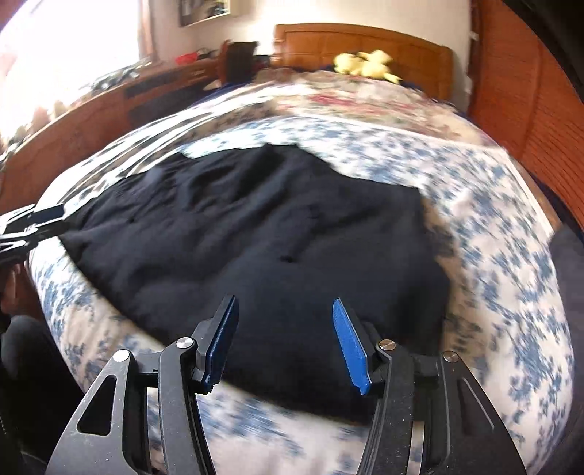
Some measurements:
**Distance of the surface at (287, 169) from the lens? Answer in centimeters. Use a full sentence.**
The surface at (287, 169) lies at roughly 30.5cm from the camera.

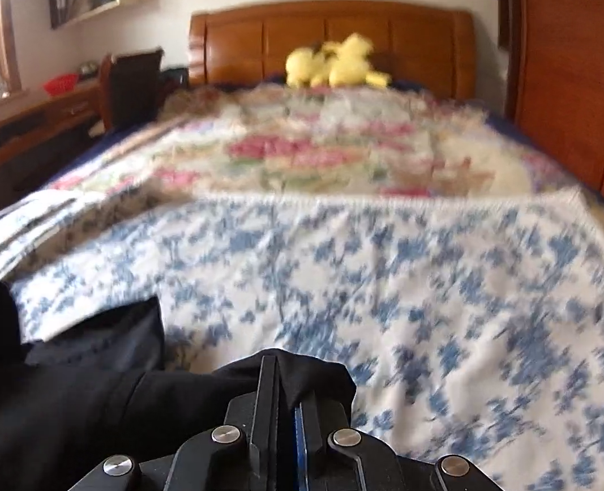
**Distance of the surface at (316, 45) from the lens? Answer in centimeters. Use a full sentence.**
The surface at (316, 45) lies at roughly 147.2cm from the camera.

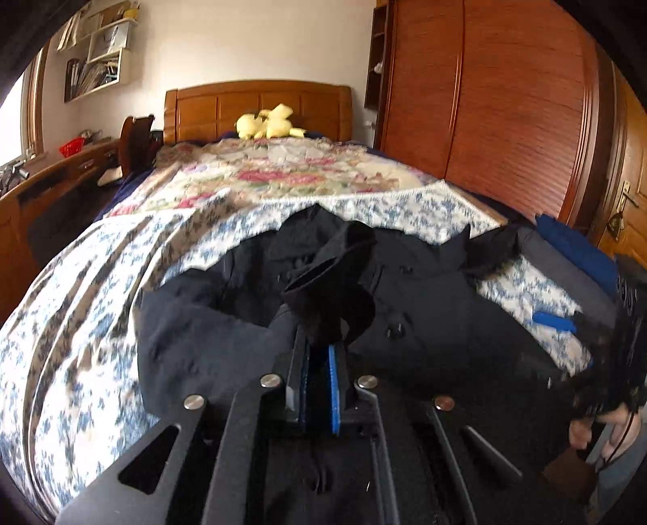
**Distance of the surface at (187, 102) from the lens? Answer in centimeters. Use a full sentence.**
The surface at (187, 102) lies at roughly 130.0cm from the camera.

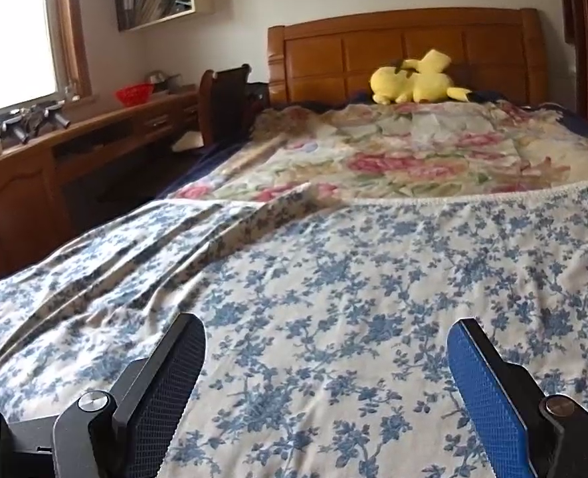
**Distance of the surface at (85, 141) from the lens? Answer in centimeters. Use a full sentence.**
The surface at (85, 141) lies at roughly 152.0cm from the camera.

